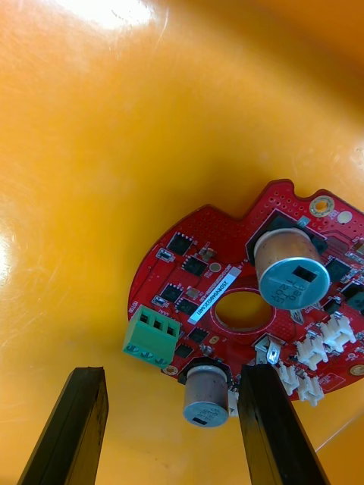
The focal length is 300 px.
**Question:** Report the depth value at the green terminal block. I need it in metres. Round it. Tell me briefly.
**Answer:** It's about 0.10 m away.

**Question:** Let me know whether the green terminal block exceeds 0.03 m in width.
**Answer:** no

